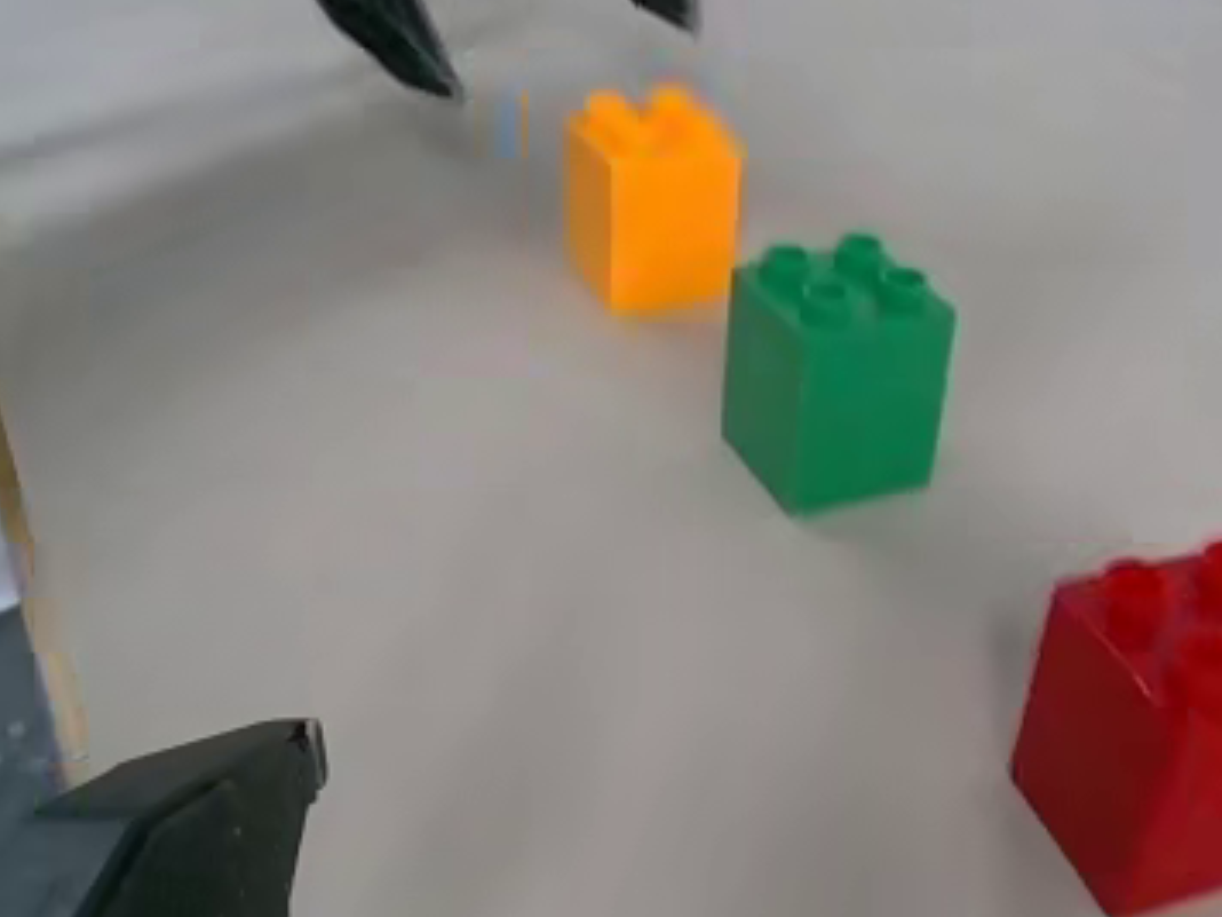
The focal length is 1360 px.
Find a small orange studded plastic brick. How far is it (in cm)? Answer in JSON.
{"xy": [653, 173], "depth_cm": 29.8}
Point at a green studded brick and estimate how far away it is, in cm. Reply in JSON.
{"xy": [835, 334], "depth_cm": 23.8}
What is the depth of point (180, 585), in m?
0.234
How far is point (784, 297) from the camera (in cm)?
24.6
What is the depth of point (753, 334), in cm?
25.3
